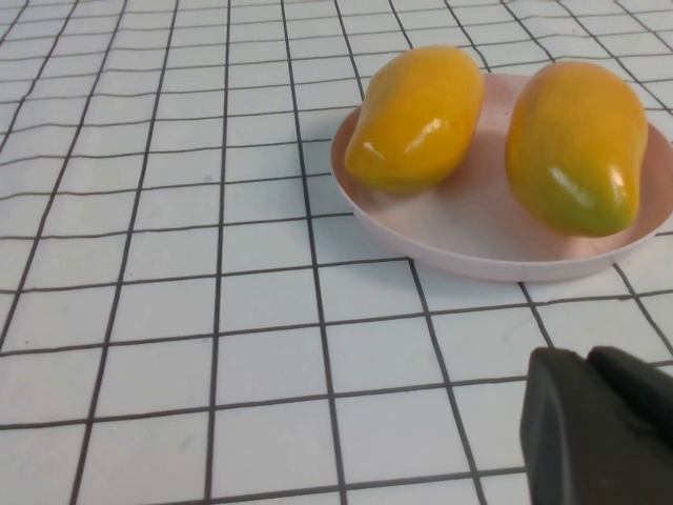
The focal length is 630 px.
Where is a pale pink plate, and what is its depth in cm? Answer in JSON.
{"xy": [466, 228], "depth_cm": 33.1}
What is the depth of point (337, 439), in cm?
24.5
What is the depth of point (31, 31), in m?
0.559
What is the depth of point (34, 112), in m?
0.449
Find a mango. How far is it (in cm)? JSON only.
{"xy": [575, 144], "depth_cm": 28.6}
